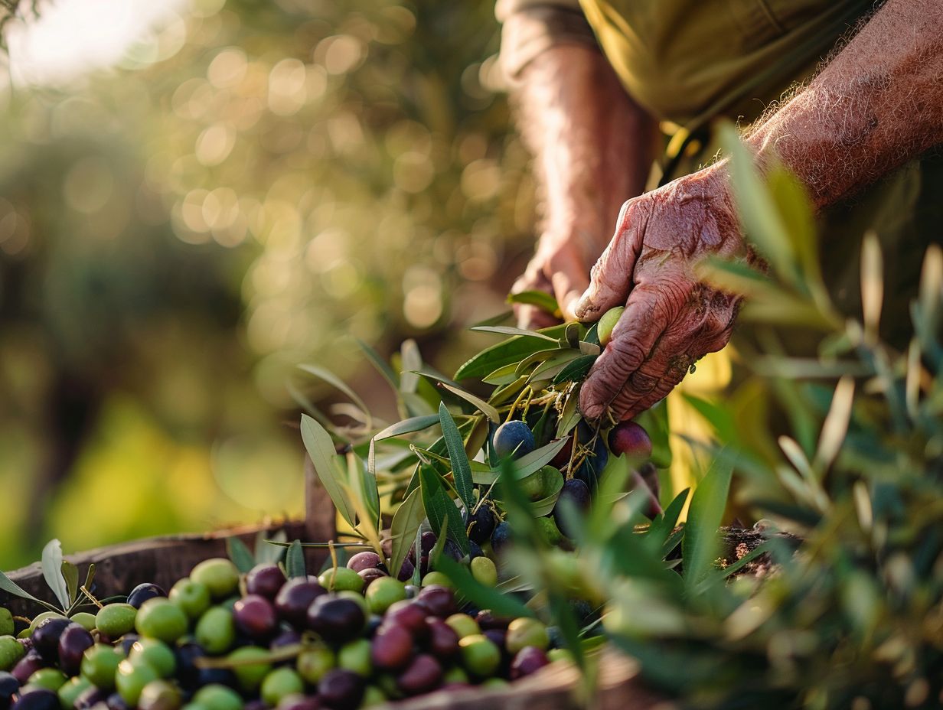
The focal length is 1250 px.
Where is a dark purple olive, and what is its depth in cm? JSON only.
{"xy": [575, 503], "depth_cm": 55.4}
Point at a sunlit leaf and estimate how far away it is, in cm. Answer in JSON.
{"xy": [706, 522], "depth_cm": 49.5}
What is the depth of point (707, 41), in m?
0.744
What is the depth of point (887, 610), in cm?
39.3
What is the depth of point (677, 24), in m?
0.744
